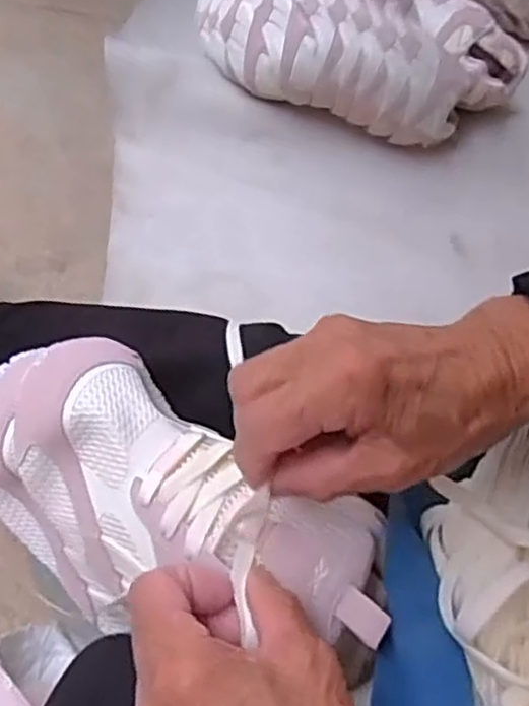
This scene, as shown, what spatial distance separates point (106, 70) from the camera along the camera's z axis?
38.43 inches

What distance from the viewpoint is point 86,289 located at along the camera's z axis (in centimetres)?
83.3

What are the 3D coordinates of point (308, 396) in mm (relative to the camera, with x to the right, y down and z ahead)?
(15, 14, 282)

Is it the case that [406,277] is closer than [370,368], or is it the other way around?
[370,368]

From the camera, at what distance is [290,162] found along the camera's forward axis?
952 millimetres

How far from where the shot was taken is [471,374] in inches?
11.83

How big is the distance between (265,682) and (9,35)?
1.053 metres

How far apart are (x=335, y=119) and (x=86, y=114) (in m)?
0.356

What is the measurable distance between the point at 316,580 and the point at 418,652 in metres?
0.056

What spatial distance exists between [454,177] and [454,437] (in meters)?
0.723

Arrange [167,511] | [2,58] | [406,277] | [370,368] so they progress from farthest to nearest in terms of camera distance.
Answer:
[2,58]
[406,277]
[167,511]
[370,368]

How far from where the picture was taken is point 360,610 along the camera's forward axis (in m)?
0.355

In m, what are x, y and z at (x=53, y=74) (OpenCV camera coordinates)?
(-0.319, -0.423, 0.995)

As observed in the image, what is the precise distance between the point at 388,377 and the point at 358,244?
660 mm

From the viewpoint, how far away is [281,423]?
0.936 ft

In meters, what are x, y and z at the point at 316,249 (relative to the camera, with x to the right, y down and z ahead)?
(0.063, -0.138, 0.917)

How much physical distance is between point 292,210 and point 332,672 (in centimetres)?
71.3

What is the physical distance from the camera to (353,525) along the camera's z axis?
37.2cm

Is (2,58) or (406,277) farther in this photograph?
(2,58)

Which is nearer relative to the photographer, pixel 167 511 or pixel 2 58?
pixel 167 511

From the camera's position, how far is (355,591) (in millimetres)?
356

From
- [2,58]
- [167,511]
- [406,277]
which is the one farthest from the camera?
[2,58]

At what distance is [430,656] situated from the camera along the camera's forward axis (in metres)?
0.360
